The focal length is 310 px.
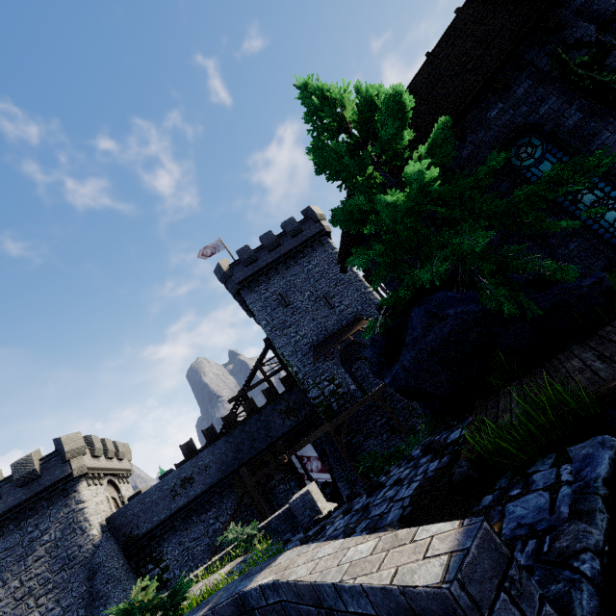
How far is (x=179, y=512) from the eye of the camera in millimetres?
23531

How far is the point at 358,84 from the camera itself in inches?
288

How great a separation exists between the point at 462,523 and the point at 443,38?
1362cm

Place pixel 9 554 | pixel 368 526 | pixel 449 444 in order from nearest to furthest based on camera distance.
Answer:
pixel 368 526 < pixel 449 444 < pixel 9 554

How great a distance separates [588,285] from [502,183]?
4346 millimetres

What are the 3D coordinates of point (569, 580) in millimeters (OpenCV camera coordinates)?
(1501, 1567, 1769)

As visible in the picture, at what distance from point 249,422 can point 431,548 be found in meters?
26.2

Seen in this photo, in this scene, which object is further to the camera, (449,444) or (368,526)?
(449,444)

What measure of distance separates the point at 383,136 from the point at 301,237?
22346mm

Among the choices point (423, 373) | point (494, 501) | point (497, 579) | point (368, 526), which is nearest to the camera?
point (497, 579)

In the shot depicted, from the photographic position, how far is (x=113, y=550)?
70.4 ft

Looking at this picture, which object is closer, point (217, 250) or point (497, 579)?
point (497, 579)

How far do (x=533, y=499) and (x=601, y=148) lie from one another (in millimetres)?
8638

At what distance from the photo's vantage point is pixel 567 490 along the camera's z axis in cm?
240

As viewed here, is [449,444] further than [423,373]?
No

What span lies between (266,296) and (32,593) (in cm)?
2519

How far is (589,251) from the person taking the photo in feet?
24.9

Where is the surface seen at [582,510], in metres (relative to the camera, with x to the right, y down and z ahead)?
(1.91, 1.41, 2.14)

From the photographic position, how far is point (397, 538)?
196 centimetres

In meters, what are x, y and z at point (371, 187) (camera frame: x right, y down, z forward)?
(1.55, -2.97, 7.57)

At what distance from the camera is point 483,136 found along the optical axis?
340 inches

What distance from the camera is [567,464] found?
2.69 meters

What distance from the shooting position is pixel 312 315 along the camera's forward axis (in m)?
26.9
